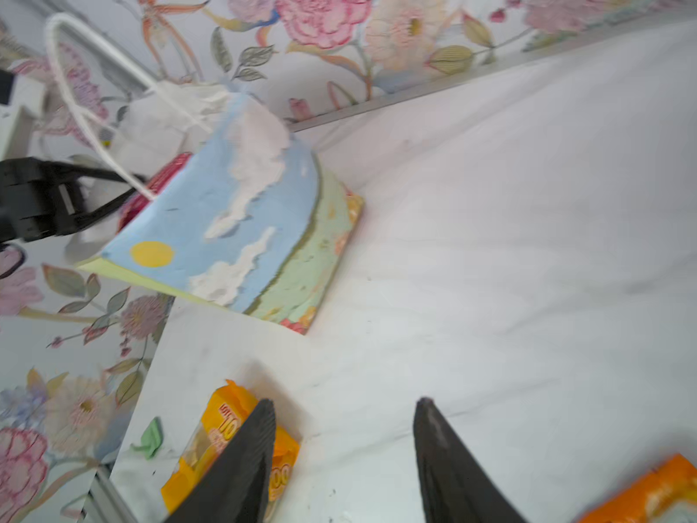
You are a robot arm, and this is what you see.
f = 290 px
Query: What is the distance between the camera and pixel [224, 483] in cm?
Result: roughly 6.3 centimeters
Query: How far does the camera sit from pixel [202, 334] in cm?
Result: roughly 55.5 centimeters
Query: Range to pixel [654, 358] in cm?
Result: roughly 23.6 centimeters
Query: How far is pixel [476, 412] from where the picture was taken in cm?
Result: roughly 28.7 centimeters
Query: Say the depth of pixel [243, 297]. [cm]
Result: roughly 31.5 centimeters
Query: Looking at this photo, what's the depth of pixel [97, 262] in cm?
Result: roughly 22.9 centimeters
